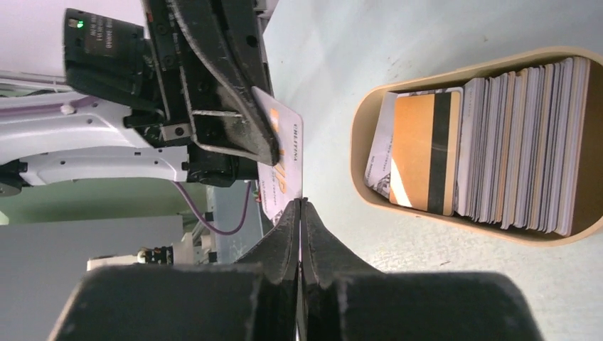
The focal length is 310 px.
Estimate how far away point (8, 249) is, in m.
1.697
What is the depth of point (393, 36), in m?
0.298
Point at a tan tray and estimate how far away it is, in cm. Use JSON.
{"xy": [589, 191], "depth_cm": 14.0}
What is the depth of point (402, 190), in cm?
24.2
